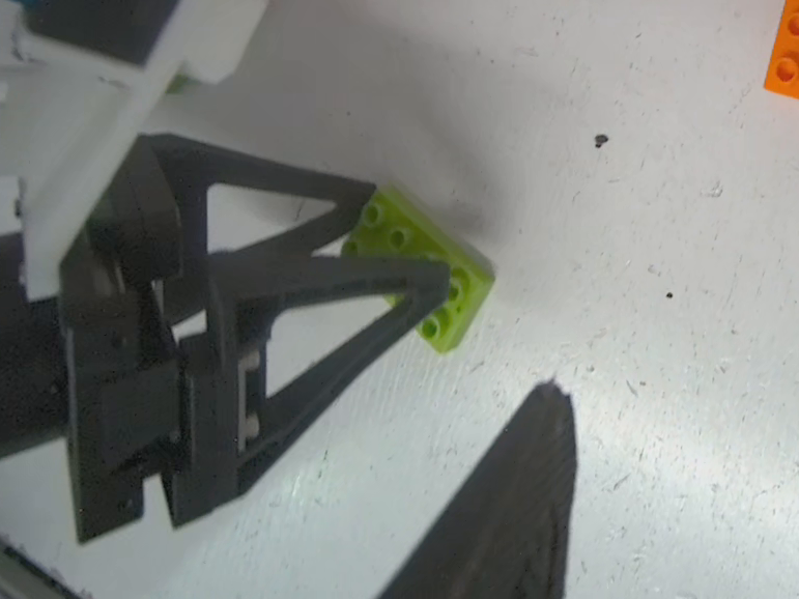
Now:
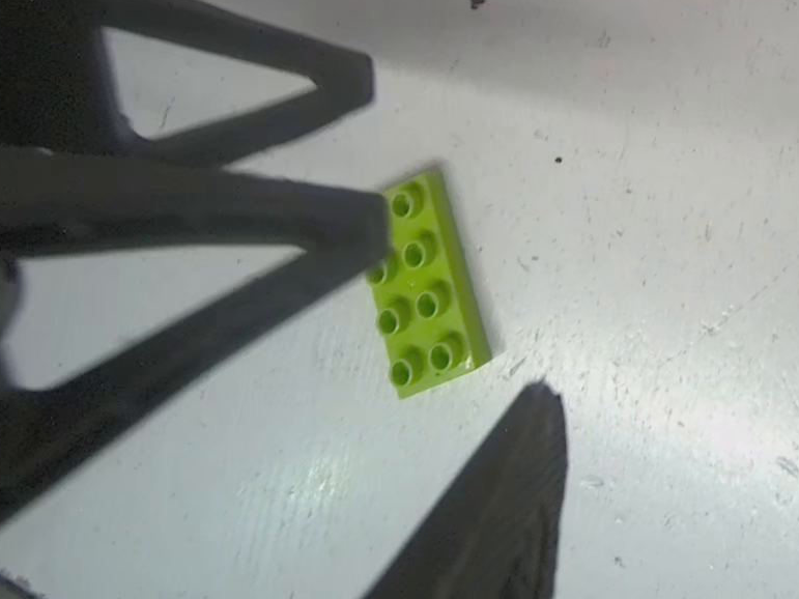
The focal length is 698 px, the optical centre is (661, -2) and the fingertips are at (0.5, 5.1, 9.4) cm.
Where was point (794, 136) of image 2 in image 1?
out of view
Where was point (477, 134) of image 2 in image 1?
[594, 262]
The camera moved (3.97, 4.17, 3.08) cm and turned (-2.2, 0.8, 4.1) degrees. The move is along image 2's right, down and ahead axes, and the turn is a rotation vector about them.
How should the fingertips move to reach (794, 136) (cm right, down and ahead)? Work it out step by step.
Match in image 1: out of view, so can't triangulate
Depth by eye ≈ 20.8 cm
Right of the camera ≈ 4.0 cm
Down from the camera ≈ 3.8 cm
Offset = (right, down, depth) − fingertips = (4.0, 3.8, 20.8) − (0.5, 5.1, 9.4) = (3.5, -1.3, 11.4) cm
If I closed now, would that point be between the fingertips? no
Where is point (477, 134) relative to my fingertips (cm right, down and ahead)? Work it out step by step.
Match in image 1: (594, 262)
Lens distortion: small
Corrected for the turn = (594, 262) rotated by (2.2, -0.8, -4.1) degrees = (603, 236)
Disparity in x = 603 − 477 = 126 px
Pixels from centre = 603 − 661 = -58 px
Depth = (focal length × move right − pixels from centre × move ahead) ÷ disparity = (698 × 3.97 − (-58) × 3.08) ÷ 126 = (2771.06 − (-178.64)) ÷ 126 = 2949.7 ÷ 126 = 23.4 cm
Right of the camera ≈ -6.2 cm
Down from the camera ≈ 4.3 cm
Offset = (right, down, depth) − fingertips = (-6.2, 4.3, 23.4) − (0.5, 5.1, 9.4) = (-6.7, -0.8, 14.0) cm
If I closed now, would that point be between the fingertips? no
